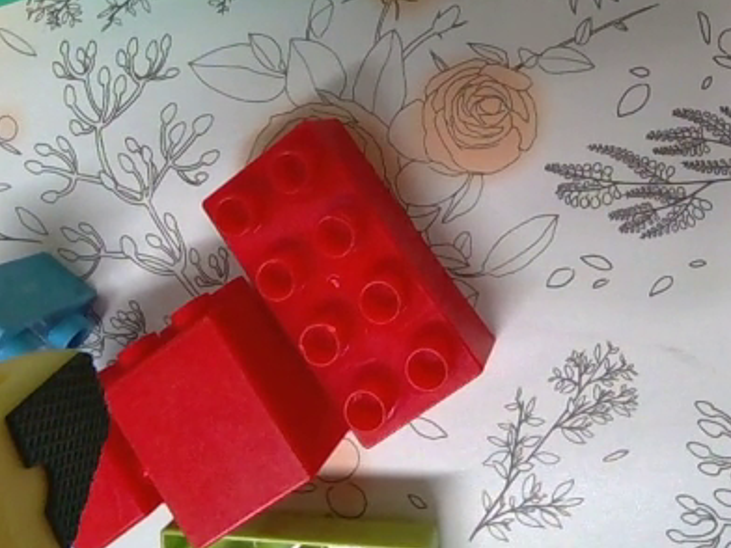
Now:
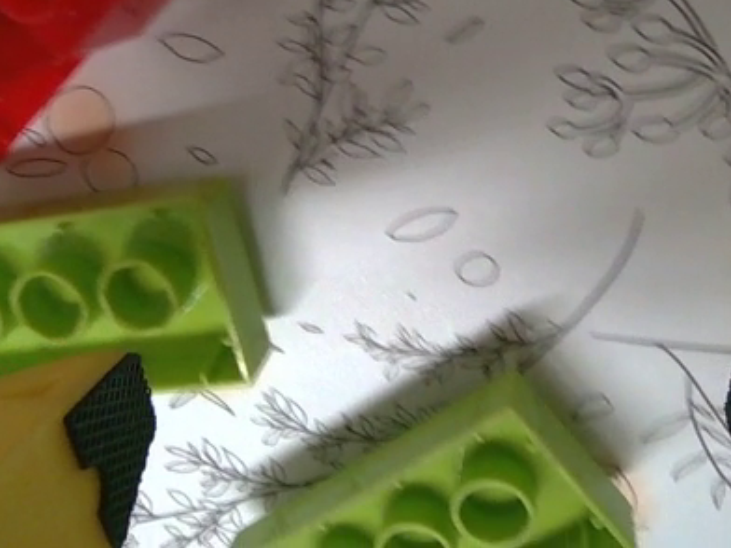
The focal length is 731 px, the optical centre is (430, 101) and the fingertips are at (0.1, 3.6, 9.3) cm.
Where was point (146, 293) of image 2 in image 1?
out of view
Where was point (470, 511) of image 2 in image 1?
out of view
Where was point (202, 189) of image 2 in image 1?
[418, 539]
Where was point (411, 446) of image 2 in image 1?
out of view
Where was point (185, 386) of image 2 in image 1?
out of view
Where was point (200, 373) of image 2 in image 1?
out of view
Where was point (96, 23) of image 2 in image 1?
[396, 432]
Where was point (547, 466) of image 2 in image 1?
out of view
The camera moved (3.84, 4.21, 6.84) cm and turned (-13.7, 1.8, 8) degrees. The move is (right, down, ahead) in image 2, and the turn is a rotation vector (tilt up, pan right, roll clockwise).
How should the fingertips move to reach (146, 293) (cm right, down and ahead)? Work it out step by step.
Match in image 1: out of view, so can't triangulate
Depth by eye ≈ 11.8 cm
Right of the camera = (x - centre x) · depth / focal length = (146 - 430) · 11.8 / 731 = -4.6 cm
Down from the camera = (y - centre y) · depth / focal length = (293 - 101) · 11.8 / 731 = 3.1 cm
From the fingertips = (right, down, depth) - fingertips = (-4.6, 3.1, 11.8) - (0.1, 3.6, 9.3) = (-4.7, -0.5, 2.5) cm
Between the fingers? no
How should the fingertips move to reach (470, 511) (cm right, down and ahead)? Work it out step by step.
Match in image 1: out of view, so can't triangulate
Depth by eye ≈ 11.6 cm
Right of the camera = (x - centre x) · depth / focal length = (470 - 430) · 11.6 / 731 = 0.6 cm
Down from the camera = (y - centre y) · depth / focal length = (511 - 101) · 11.6 / 731 = 6.5 cm
From the fingertips = (right, down, depth) - fingertips = (0.6, 6.5, 11.6) - (0.1, 3.6, 9.3) = (0.5, 2.9, 2.3) cm
Between the fingers? no
